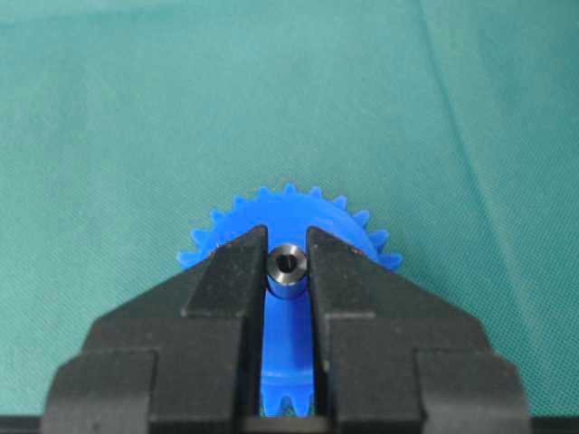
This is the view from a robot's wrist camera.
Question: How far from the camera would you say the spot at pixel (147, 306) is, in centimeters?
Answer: 9.8

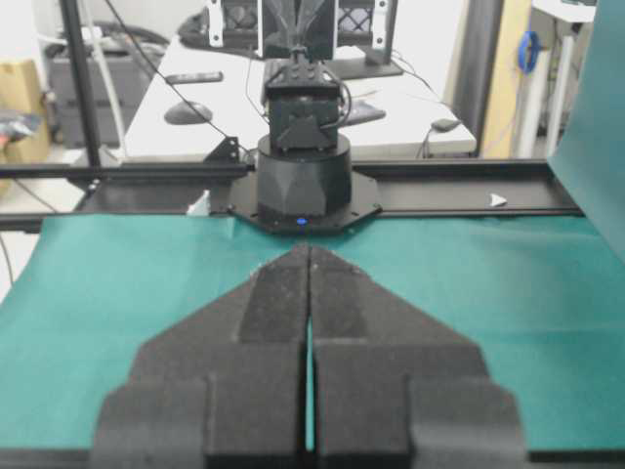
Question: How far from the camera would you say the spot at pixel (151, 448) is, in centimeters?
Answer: 7.8

